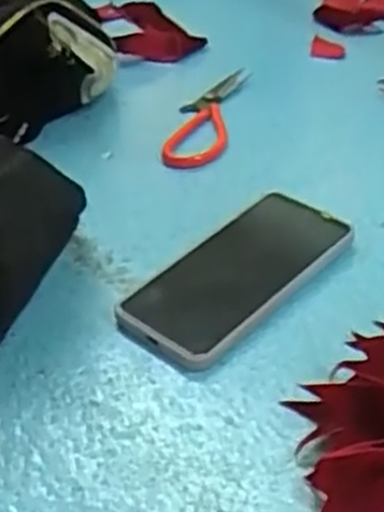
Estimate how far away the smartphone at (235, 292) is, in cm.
54.2
